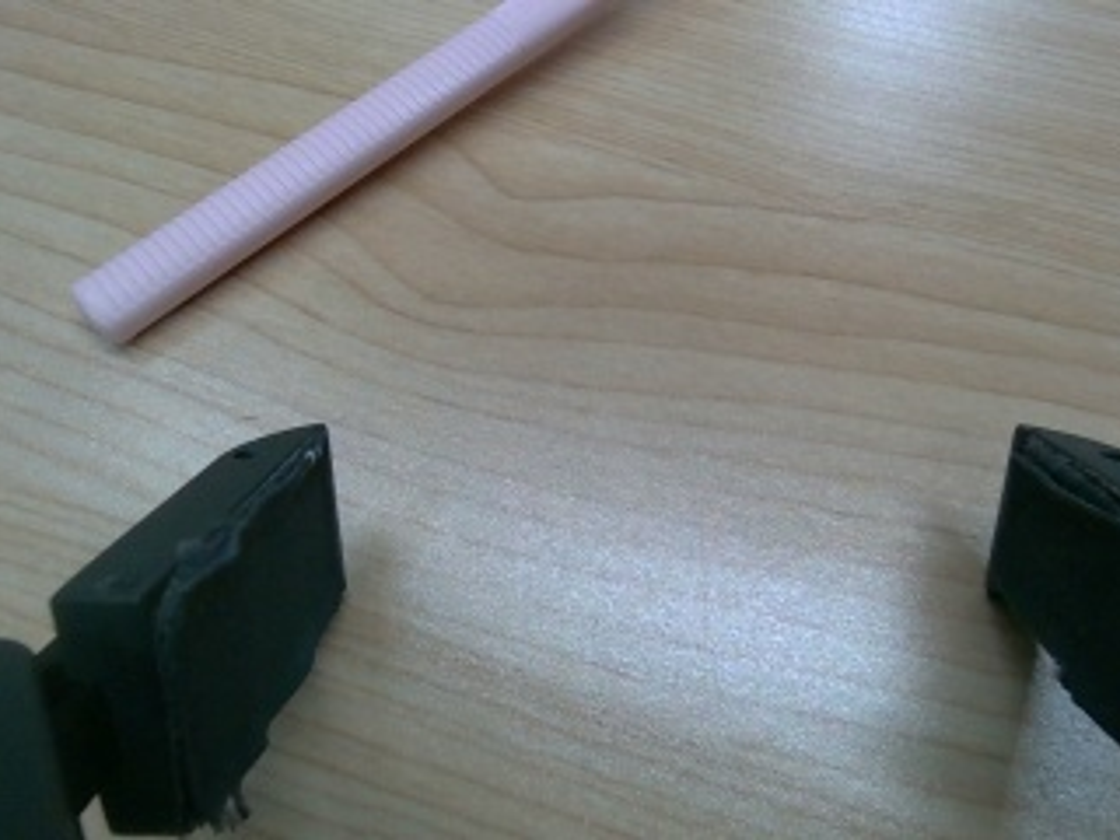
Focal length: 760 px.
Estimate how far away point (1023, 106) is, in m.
0.14
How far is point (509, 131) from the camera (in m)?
0.14
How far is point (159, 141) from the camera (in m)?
0.14
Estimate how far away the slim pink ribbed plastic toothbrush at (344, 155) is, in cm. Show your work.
Physical size ≈ 1.1 cm
Opposite edges: (323, 124), (359, 176)
Apparent size = √((359 − 323)² + (176 − 124)²) = 63 px
Distance from the camera = focal length × physical size / apparent size = 760 × 1.1 / 63 = 13.3 cm
